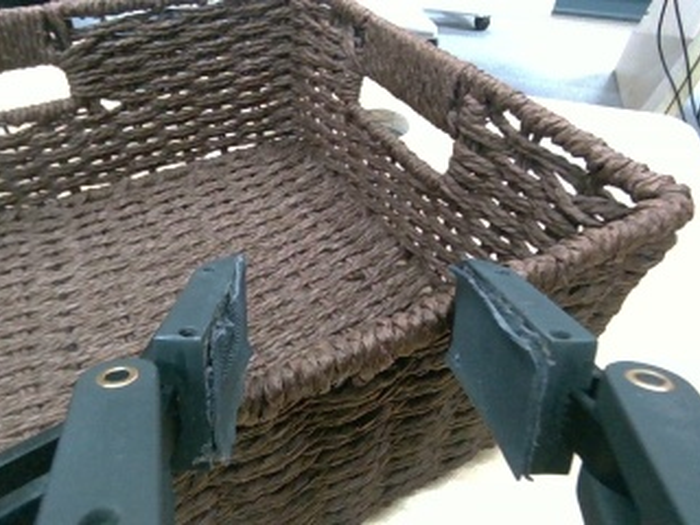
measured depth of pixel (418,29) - 1.824 m
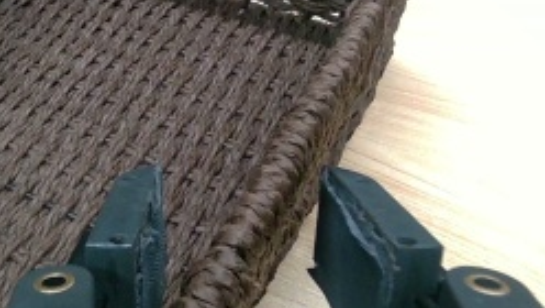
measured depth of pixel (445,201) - 0.246 m
